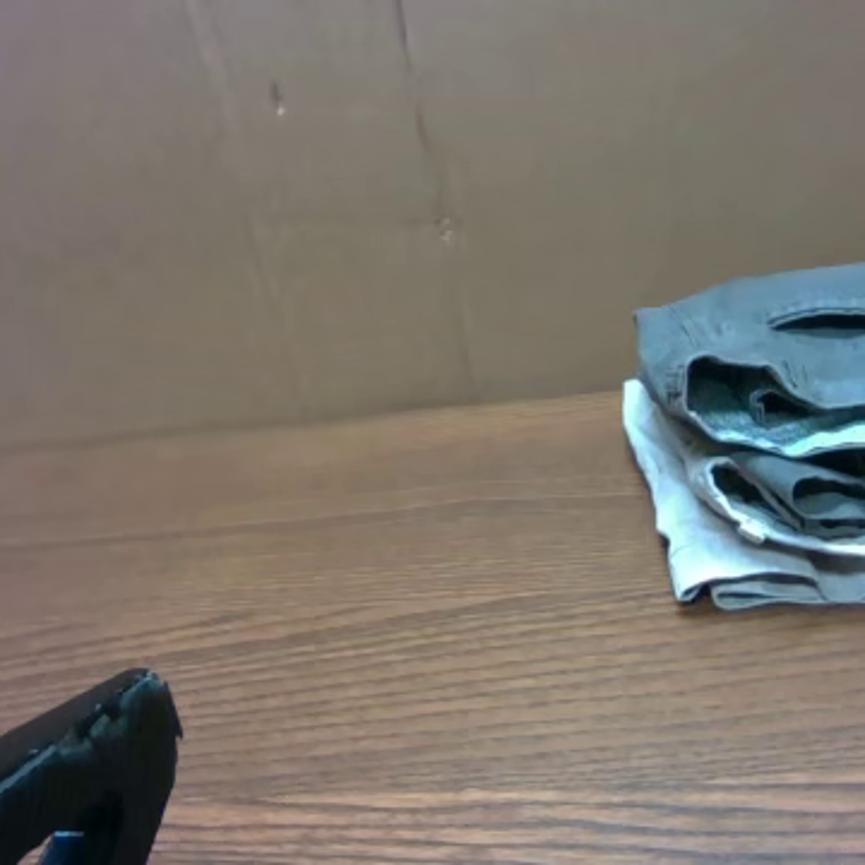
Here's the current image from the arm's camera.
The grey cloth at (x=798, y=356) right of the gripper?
yes
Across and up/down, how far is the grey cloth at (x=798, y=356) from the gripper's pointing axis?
135 mm right, 65 mm down
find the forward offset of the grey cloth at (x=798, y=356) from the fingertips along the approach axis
roughly 319 mm
